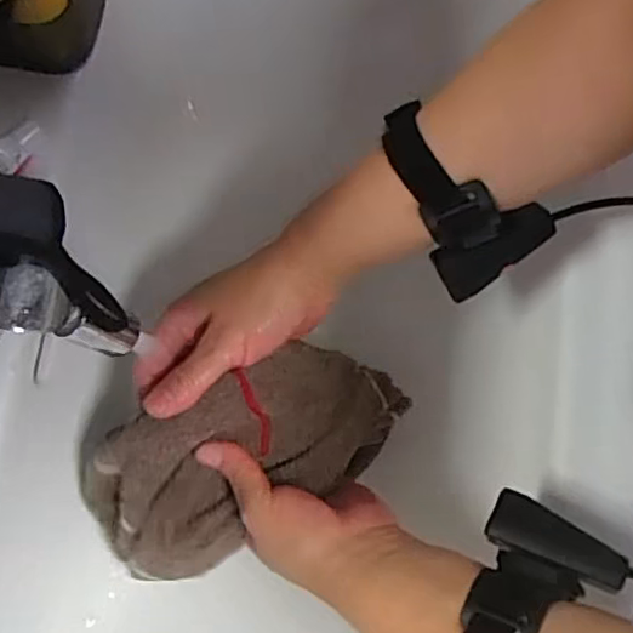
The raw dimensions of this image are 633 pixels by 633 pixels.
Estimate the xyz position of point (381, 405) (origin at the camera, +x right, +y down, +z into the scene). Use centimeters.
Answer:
(4.4, 6.0, 48.9)

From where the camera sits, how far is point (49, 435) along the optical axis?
0.499 m

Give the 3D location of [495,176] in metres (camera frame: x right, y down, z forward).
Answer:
(0.089, -0.070, 0.363)

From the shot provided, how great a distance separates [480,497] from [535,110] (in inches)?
10.75

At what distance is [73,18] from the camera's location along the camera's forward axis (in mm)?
492

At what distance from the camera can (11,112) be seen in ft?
1.718

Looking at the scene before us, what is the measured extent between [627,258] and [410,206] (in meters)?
0.176

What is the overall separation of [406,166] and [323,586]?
228mm

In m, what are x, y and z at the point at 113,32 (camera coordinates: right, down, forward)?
(-0.150, -0.210, 0.535)

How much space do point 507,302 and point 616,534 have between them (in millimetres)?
162

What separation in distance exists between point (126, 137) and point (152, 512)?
0.289 meters

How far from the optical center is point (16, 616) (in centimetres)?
48.8

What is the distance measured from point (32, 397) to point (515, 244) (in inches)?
12.81

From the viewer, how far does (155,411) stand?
0.410 m

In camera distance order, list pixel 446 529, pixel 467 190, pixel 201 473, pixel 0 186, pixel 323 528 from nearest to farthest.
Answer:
1. pixel 0 186
2. pixel 467 190
3. pixel 323 528
4. pixel 201 473
5. pixel 446 529

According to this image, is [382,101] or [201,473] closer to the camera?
[201,473]

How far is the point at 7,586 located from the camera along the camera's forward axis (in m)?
0.491

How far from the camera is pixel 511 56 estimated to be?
0.341 m

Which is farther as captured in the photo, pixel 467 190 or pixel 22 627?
pixel 22 627

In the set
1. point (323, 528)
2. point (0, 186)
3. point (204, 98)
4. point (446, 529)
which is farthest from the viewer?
point (204, 98)

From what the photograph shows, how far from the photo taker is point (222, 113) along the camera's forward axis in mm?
585

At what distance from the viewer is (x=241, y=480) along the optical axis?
1.411ft
